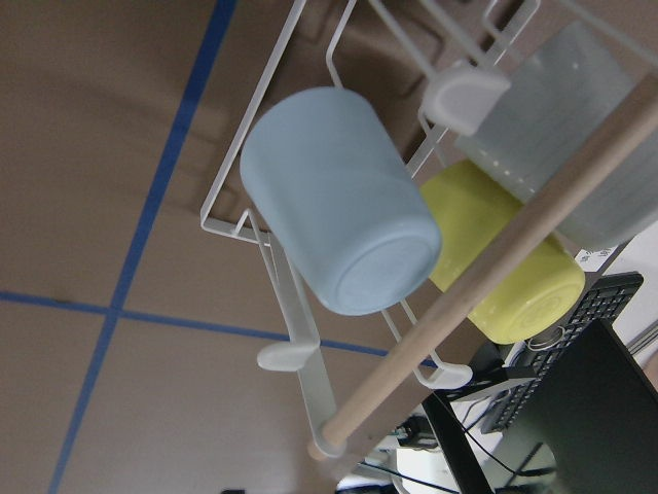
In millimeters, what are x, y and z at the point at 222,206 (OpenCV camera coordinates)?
(-78, -28, 346)

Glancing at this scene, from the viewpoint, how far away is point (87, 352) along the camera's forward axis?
41.9cm

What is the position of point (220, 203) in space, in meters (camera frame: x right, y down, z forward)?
(-0.079, -0.031, 0.344)

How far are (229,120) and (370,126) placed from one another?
133 mm

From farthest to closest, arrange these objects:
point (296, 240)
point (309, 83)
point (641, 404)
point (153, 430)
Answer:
point (153, 430), point (641, 404), point (309, 83), point (296, 240)

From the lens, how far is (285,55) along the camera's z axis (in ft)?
0.93

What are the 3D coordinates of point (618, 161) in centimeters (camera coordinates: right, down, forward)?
(9.3, -2.7, 15.4)

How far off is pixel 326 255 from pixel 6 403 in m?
0.42

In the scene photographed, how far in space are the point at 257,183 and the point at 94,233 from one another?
187 mm

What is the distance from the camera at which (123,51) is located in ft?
0.86

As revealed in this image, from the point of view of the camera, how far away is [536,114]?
198 mm

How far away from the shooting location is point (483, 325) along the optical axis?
24.1 cm

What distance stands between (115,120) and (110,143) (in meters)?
0.02

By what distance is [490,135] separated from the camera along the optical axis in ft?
0.70

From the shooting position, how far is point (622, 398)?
1.570 ft

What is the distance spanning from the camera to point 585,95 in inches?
7.45

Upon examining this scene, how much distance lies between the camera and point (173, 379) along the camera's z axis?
473 millimetres

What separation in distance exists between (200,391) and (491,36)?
0.42 meters

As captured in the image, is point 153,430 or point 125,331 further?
point 153,430

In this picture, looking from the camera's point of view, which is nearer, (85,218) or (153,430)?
(85,218)

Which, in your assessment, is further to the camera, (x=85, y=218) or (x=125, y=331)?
(x=125, y=331)

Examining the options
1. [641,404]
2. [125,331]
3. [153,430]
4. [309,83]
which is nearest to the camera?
[309,83]

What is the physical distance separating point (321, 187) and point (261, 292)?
0.823ft
